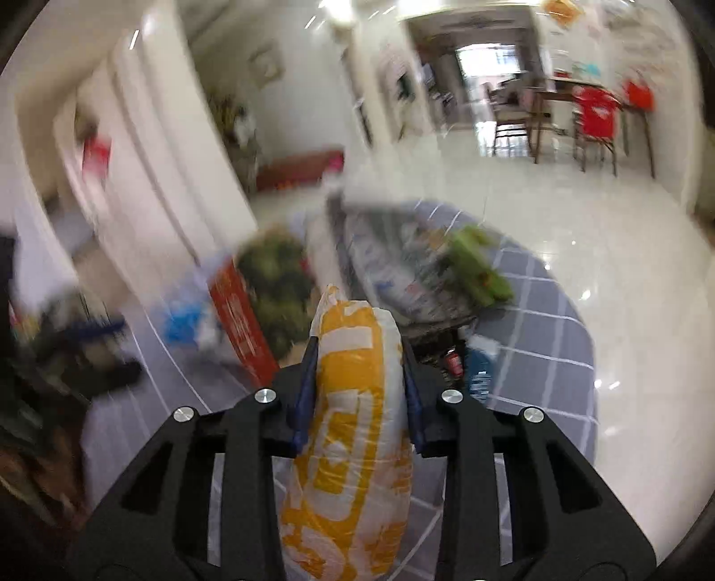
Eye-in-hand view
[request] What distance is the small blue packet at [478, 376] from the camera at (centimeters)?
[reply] 15.3
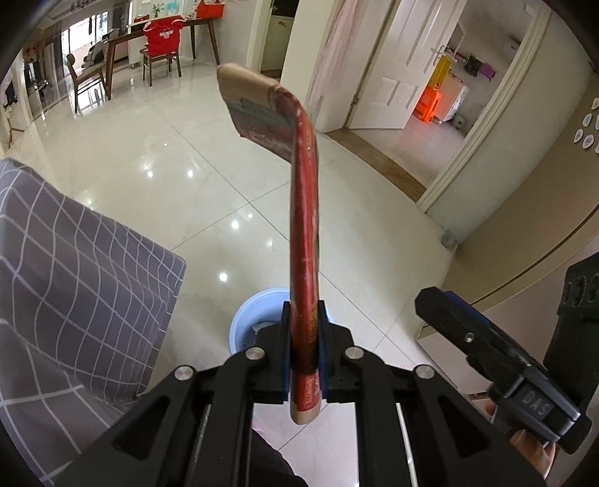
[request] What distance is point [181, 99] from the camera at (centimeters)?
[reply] 142.9
